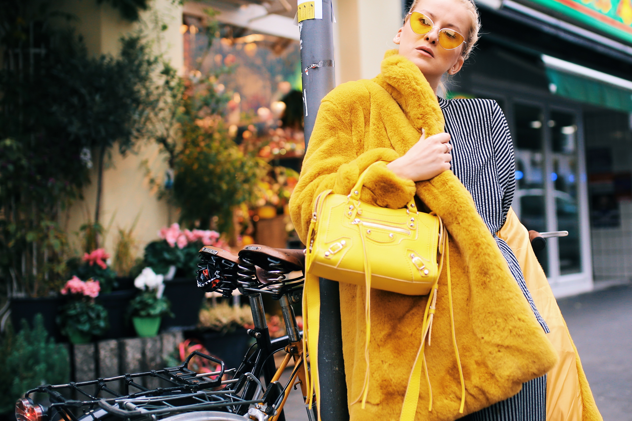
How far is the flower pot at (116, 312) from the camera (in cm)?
390.8
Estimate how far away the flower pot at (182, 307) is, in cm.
413.7
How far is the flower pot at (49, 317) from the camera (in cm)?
371.5
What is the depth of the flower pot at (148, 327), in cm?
392.6
